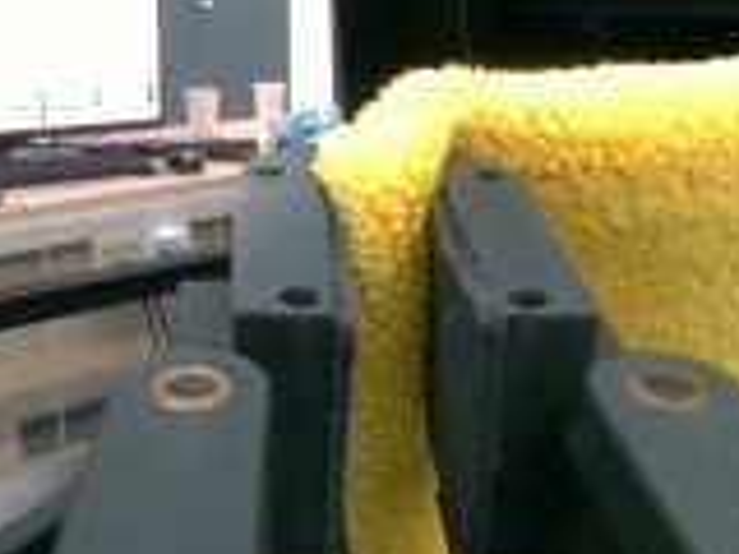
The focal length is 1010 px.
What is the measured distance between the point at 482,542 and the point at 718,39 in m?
1.303

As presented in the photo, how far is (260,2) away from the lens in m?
5.143

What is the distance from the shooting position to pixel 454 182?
0.347 feet

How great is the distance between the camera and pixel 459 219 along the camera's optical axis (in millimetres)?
94

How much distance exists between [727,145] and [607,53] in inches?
52.96

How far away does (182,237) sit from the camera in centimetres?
156.4

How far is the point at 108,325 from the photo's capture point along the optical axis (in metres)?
1.560

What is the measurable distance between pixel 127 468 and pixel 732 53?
4.317ft

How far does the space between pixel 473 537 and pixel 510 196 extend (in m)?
0.033

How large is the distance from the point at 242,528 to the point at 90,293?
1.142 metres

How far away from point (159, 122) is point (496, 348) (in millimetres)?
1853

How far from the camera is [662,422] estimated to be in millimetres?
71

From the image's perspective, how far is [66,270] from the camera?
1447 mm

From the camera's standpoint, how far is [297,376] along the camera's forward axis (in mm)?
82

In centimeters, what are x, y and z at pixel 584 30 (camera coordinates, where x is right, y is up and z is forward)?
(30.1, 35.2, 142.9)

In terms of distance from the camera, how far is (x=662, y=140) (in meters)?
0.125

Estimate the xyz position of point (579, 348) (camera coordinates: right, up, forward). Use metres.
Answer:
(0.016, -0.005, 0.078)

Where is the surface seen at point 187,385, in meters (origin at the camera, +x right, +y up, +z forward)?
(-0.014, -0.008, 0.074)
